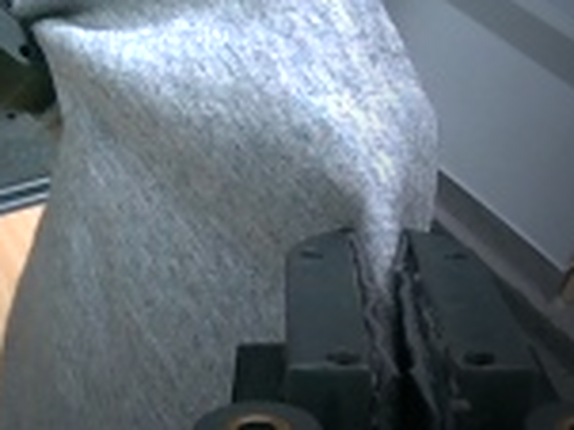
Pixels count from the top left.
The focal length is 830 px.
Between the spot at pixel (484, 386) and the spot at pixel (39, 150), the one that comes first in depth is the spot at pixel (484, 386).
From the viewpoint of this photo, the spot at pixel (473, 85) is 1.69 m away.
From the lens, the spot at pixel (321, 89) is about 0.13 m away.
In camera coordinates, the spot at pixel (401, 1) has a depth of 1.78 m.
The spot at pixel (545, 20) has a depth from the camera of 1.51 m.
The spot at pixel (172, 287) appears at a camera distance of 0.15 m.
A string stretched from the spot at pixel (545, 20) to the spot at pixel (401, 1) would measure 0.37 m.
